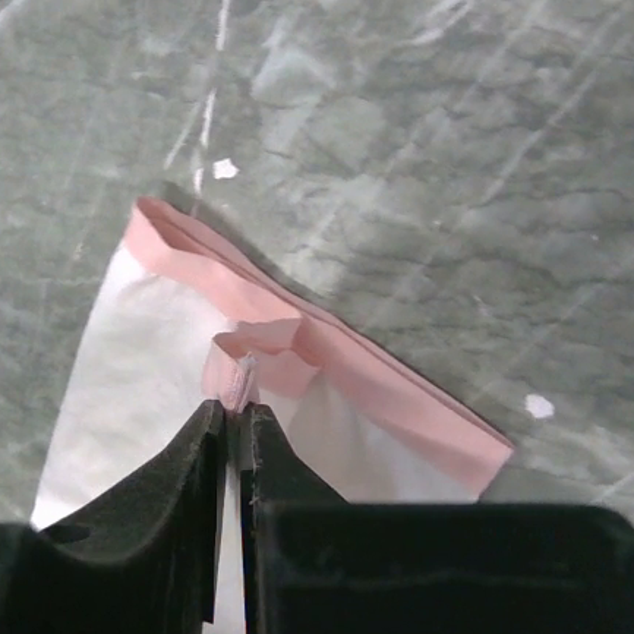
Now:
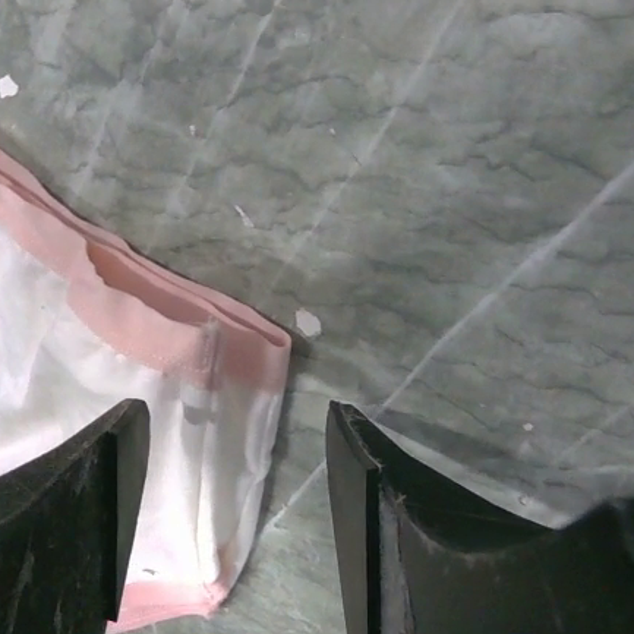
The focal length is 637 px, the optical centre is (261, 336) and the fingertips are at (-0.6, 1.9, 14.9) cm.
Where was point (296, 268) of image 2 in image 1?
[534, 356]
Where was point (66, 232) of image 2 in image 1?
[284, 308]
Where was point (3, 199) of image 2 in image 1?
[215, 274]
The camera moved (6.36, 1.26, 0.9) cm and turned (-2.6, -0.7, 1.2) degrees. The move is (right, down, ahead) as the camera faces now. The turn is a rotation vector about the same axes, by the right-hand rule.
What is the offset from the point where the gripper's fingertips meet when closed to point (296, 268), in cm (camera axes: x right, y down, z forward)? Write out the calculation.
Match in image 1: (534, 356)
Lens distortion: small
Without the rotation = (534, 356) rotated by (2.6, 0.7, -1.2) degrees = (543, 321)
Shift in x = 543 − 296 = 247 px
Pixels from centre = 543 − 261 = 282 px
Depth = (focal length × move right − pixels from centre × move ahead) / shift = (637 × 6.36 − 282 × 0.9) / 247 = (4051.32 − 253.8) / 247 = 3797.52 / 247 = 15.4 cm
Right of the camera = (x − centre x) × depth / focal length = (296 − 261) × 15.4 / 637 = 0.8 cm
Down from the camera = (y − centre y) × depth / focal length = (268 − 336) × 15.4 / 637 = -1.6 cm
Offset = (right, down, depth) − fingertips = (0.8, -1.6, 15.4) − (-0.6, 1.9, 14.9) = (1.4, -3.5, 0.5) cm
Between the fingers? no
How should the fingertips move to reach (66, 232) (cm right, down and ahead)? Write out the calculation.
Match in image 1: (284, 308)
Lens distortion: small
Without the rotation = (284, 308) rotated by (2.6, 0.7, -1.2) degrees = (291, 278)
Shift in x = 291 − 66 = 225 px
Pixels from centre = 291 − 261 = 30 px
Depth = (focal length × move right − pixels from centre × move ahead) / shift = (637 × 6.36 − 30 × 0.9) / 225 = (4051.32 − 27) / 225 = 4024.32 / 225 = 17.9 cm
Right of the camera = (x − centre x) × depth / focal length = (66 − 261) × 17.9 / 637 = -5.5 cm
Down from the camera = (y − centre y) × depth / focal length = (232 − 336) × 17.9 / 637 = -2.9 cm
Offset = (right, down, depth) − fingertips = (-5.5, -2.9, 17.9) − (-0.6, 1.9, 14.9) = (-4.9, -4.8, 3.0) cm
Between the fingers? no
